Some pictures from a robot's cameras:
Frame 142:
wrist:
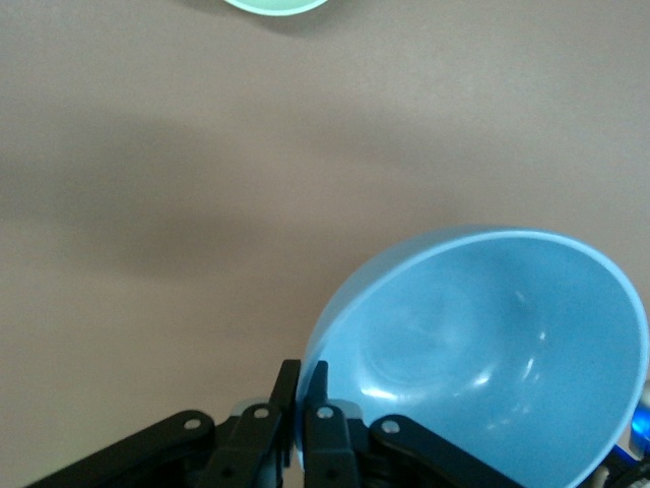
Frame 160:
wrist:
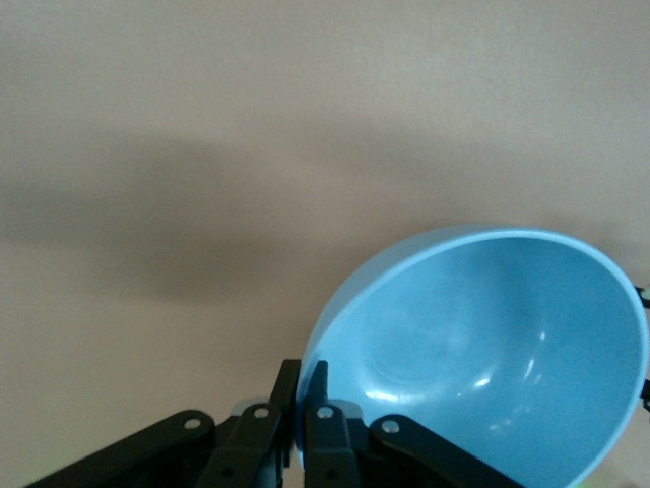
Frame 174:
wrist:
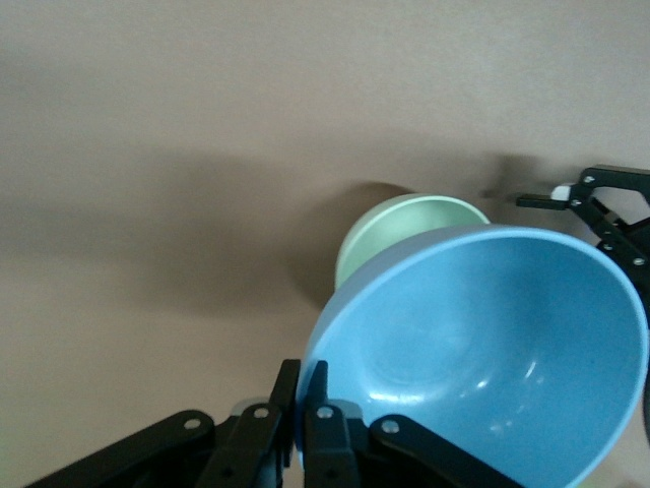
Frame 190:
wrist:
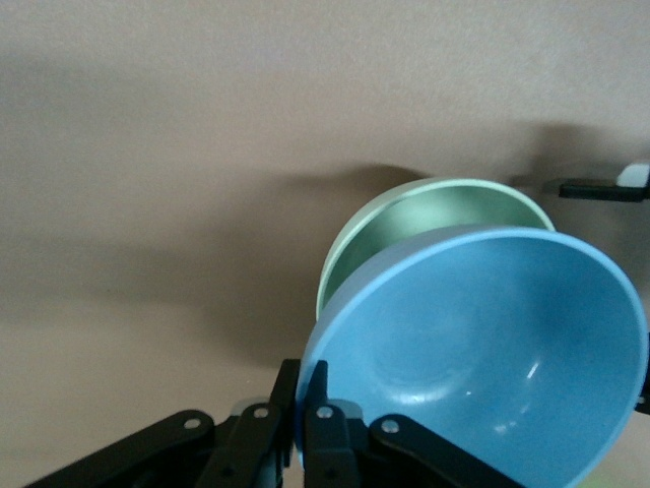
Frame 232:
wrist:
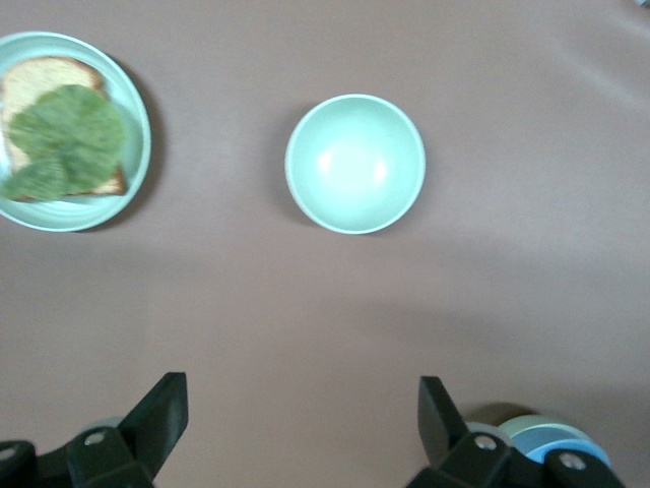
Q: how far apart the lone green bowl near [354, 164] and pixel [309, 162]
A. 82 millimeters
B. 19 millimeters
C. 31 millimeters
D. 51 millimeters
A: D. 51 millimeters
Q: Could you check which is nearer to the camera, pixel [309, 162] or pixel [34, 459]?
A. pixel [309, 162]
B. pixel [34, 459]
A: B. pixel [34, 459]
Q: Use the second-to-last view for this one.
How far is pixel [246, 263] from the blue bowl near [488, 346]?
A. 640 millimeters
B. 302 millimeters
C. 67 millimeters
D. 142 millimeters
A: D. 142 millimeters
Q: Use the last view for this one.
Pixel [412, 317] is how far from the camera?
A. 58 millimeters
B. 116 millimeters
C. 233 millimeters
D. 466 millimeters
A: D. 466 millimeters
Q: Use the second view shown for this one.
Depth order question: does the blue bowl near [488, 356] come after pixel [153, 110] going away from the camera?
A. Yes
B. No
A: B. No
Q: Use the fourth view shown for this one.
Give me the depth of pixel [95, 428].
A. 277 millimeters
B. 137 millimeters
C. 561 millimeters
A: A. 277 millimeters
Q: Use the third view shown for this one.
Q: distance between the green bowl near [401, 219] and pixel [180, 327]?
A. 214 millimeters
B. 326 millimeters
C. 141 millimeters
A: A. 214 millimeters
